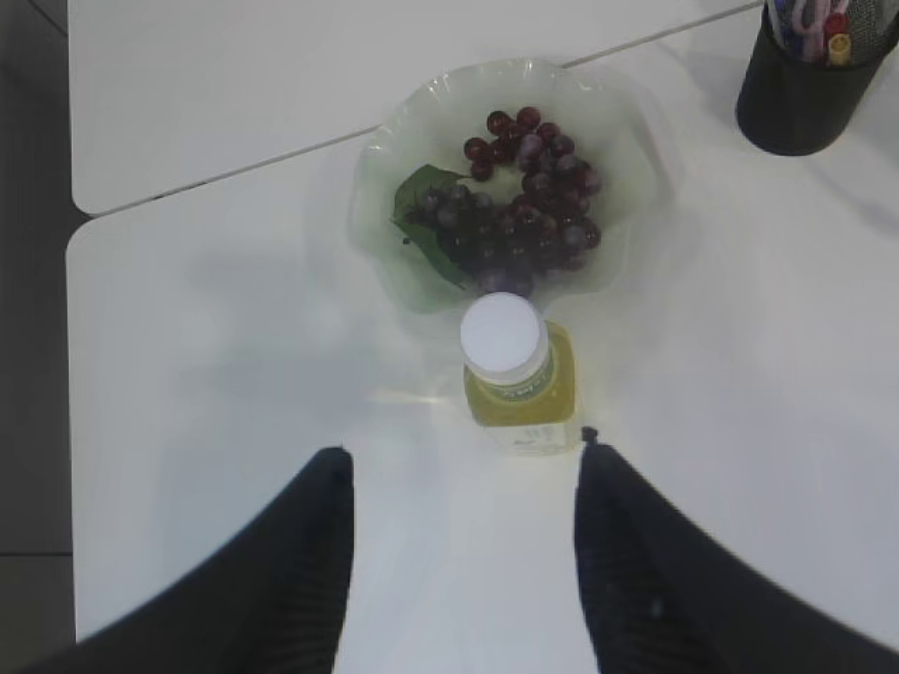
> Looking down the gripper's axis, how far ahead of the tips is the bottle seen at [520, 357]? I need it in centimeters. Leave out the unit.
17.8
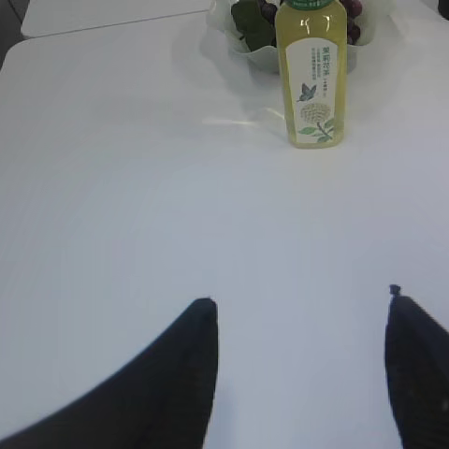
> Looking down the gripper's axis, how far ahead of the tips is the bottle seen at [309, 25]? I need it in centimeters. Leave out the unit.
30.4
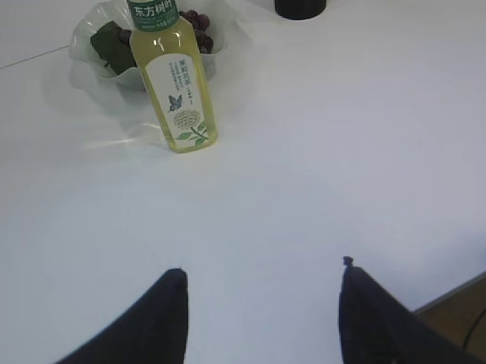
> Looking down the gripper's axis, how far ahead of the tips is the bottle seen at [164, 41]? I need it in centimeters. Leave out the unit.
29.5
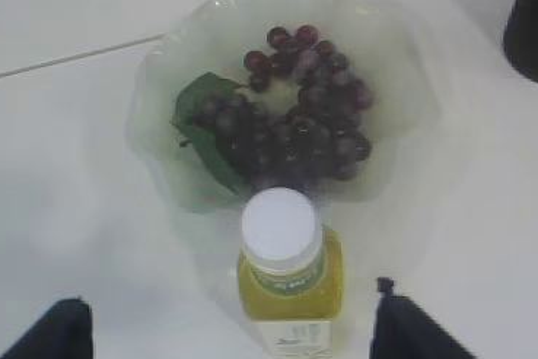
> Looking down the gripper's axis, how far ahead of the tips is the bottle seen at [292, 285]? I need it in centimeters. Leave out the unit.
22.2
